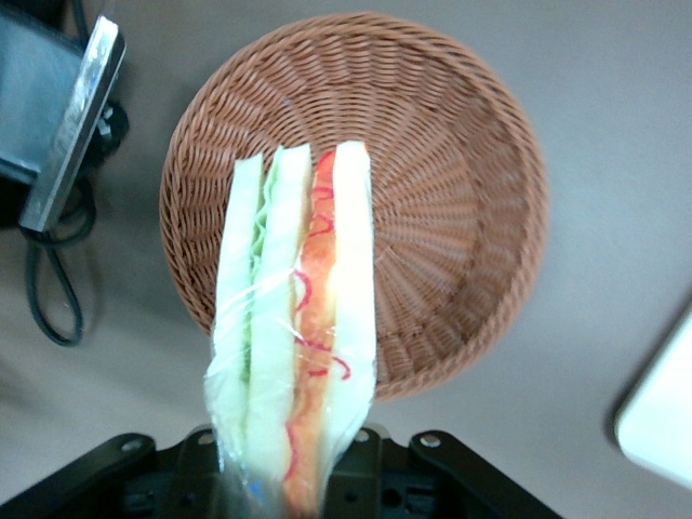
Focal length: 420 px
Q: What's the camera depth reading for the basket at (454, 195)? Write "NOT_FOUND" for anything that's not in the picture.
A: 34.8 cm
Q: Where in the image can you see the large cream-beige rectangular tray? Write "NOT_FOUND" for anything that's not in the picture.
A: NOT_FOUND
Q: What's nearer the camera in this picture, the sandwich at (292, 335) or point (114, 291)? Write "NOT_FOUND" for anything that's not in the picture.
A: the sandwich at (292, 335)
